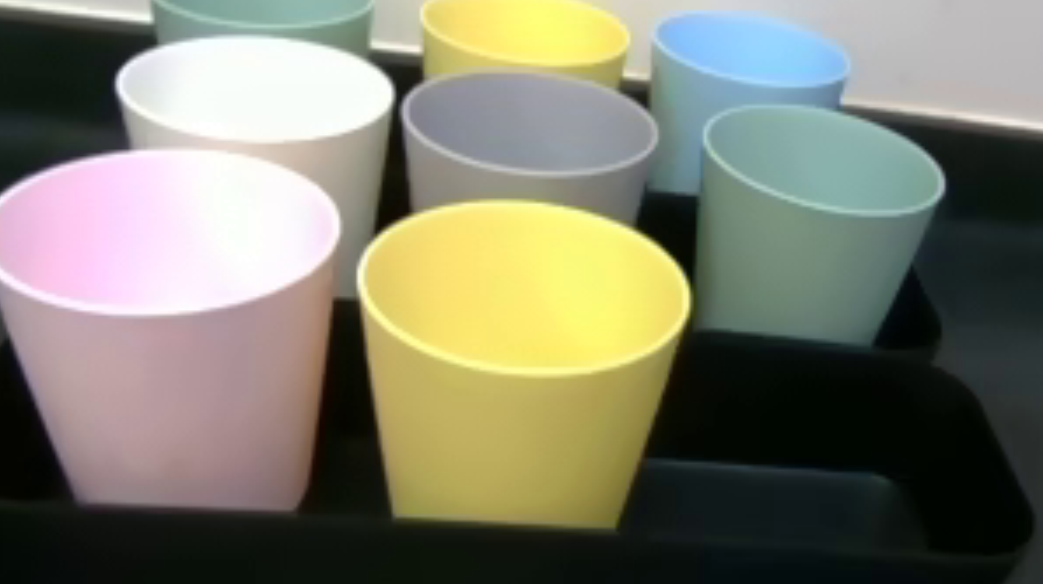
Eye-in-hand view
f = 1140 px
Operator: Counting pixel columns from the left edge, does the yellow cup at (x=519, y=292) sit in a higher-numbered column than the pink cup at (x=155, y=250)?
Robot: yes
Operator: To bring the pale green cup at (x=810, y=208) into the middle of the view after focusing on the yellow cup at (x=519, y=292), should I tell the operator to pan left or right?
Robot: right
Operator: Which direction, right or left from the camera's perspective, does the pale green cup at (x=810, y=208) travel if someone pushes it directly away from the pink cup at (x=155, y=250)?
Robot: right
